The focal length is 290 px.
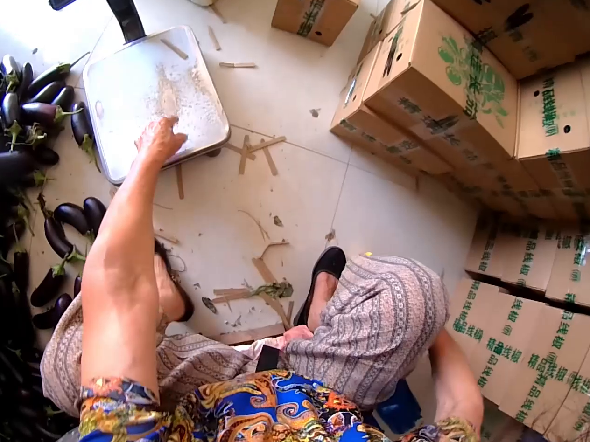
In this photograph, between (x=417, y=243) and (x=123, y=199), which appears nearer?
(x=123, y=199)

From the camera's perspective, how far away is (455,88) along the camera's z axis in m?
0.402

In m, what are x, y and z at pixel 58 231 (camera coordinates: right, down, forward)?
(-0.601, 0.035, 0.549)

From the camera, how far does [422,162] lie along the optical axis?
65.4 centimetres

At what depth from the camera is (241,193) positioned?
67.8cm

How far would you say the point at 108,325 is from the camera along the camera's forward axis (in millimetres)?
205

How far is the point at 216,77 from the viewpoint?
648mm

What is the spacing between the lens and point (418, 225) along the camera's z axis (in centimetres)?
79.8

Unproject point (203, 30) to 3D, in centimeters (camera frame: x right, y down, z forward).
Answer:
(-23.7, -52.2, 62.7)

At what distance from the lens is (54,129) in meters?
0.505

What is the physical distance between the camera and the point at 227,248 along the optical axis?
2.222ft

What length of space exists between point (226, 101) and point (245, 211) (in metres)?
0.285

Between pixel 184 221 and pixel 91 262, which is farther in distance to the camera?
pixel 184 221

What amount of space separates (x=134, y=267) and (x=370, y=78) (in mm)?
550

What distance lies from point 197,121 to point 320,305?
49.6 cm

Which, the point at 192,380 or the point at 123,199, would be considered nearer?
the point at 123,199

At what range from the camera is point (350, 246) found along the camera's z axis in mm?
750

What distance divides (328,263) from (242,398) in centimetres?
45.2

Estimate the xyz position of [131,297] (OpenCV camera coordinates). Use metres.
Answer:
(-0.157, 0.077, 0.240)

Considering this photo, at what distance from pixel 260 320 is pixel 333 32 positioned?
2.513ft

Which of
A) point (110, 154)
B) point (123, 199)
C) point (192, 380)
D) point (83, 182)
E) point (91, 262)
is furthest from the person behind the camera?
point (83, 182)

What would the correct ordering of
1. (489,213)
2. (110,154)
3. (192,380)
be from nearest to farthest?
1. (192,380)
2. (110,154)
3. (489,213)

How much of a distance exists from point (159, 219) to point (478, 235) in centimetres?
97.2
